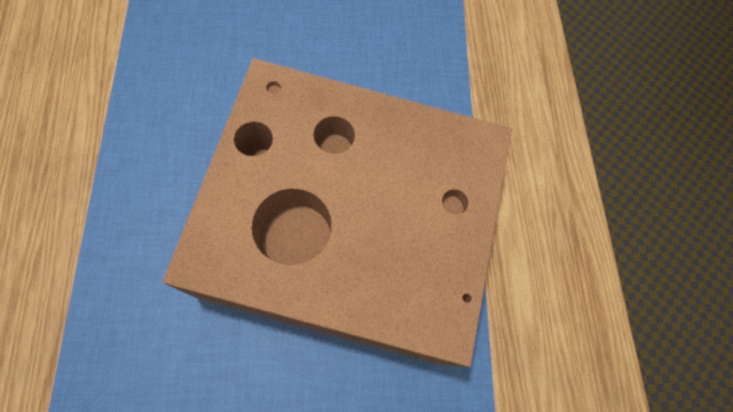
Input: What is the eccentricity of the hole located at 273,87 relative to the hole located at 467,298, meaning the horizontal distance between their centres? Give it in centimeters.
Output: 17
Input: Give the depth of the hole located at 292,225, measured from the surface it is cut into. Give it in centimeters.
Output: 3
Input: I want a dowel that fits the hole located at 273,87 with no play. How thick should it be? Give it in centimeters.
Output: 1
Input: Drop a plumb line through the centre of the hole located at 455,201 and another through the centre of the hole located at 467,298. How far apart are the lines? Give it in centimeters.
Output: 6
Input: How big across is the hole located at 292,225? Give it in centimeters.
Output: 5
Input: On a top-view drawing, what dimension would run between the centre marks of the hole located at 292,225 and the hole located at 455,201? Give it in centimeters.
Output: 10
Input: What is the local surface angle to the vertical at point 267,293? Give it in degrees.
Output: 90
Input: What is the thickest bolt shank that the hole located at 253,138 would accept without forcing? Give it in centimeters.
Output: 2
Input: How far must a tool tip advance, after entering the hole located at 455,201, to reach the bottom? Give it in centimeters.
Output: 1
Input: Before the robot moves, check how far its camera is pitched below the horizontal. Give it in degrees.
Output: 71
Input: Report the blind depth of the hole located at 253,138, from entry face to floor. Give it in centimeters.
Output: 4
